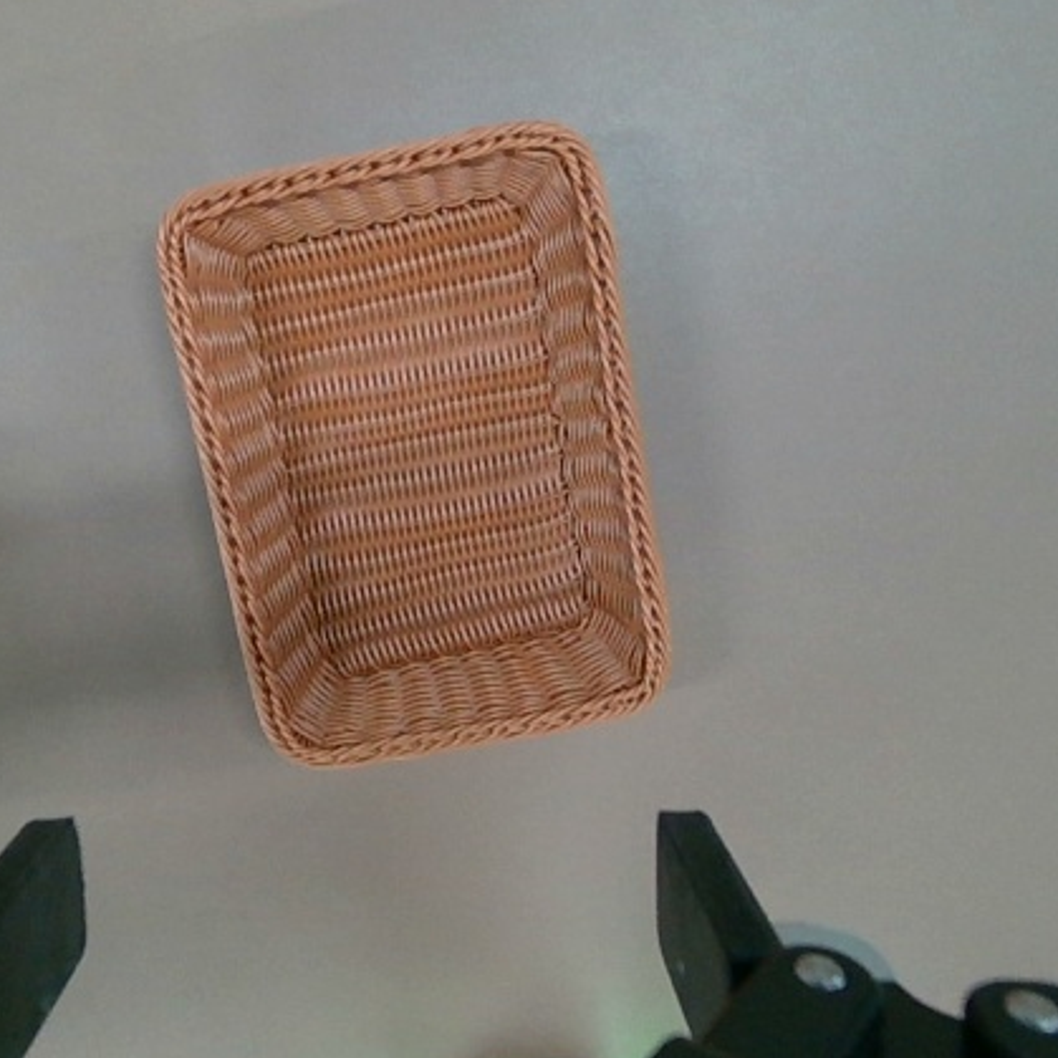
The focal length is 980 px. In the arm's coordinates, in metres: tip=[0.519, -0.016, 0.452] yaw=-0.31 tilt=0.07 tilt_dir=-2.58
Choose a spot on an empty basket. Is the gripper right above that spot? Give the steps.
Empty basket: pixel (420, 475)
Going straight down, the gripper lands at: (441, 453)
Offset right in the image ≈ -0.013 m
Offset up in the image ≈ -0.014 m
Image right, in the arm's axes = (cos(yaw), sin(yaw)) = (cos(-0.31), sin(-0.31)) = (0.952, -0.305)
Image up, in the arm's axes = (-sin(yaw), cos(yaw)) = (0.305, 0.952)
Move = offset right * image right + offset up * image up = -0.013 * (0.952, -0.305) + (-0.014) * (0.305, 0.952) = (-0.017, -0.009) m
Target = tip + move = (0.519, -0.016) + (-0.017, -0.009) = (0.502, -0.025) m
Distance to move = sqrt((-0.017)^2 + (-0.009)^2) = 0.019 m
Lined up (within 0.02 m)? 0.019 < 0.02, so yes
